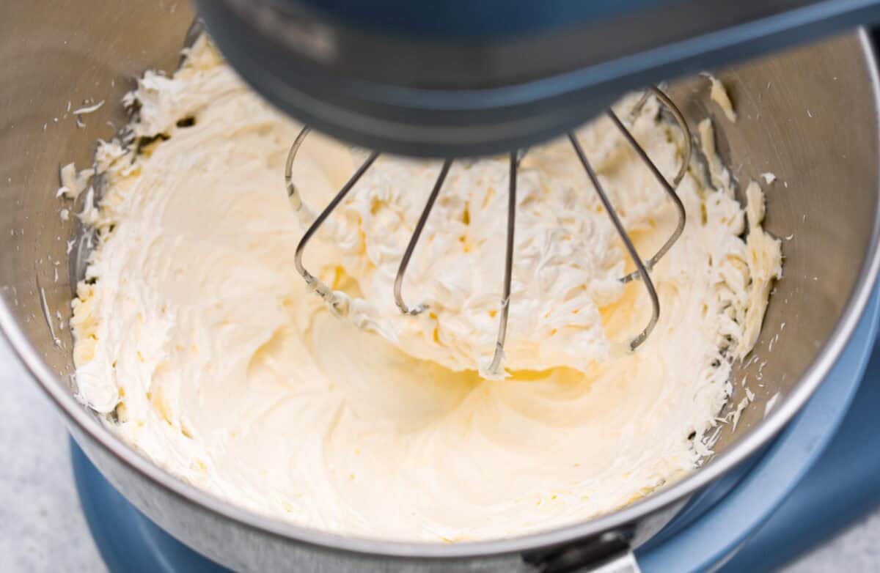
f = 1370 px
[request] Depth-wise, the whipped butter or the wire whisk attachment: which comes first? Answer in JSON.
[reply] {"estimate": "wire whisk attachment"}
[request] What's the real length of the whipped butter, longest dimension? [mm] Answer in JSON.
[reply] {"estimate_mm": 194}
